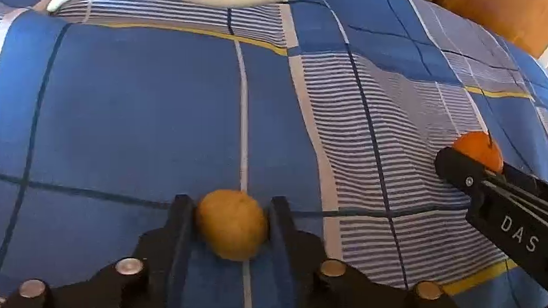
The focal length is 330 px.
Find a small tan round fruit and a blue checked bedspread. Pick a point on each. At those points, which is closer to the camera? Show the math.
Small tan round fruit: at (232, 223), depth ≈ 10.9 cm
Blue checked bedspread: at (137, 101), depth ≈ 14.7 cm
Comparison: 10.9 < 14.7
Answer: small tan round fruit
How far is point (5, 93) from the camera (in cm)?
13.2
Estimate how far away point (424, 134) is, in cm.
18.3
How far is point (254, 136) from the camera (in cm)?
15.2
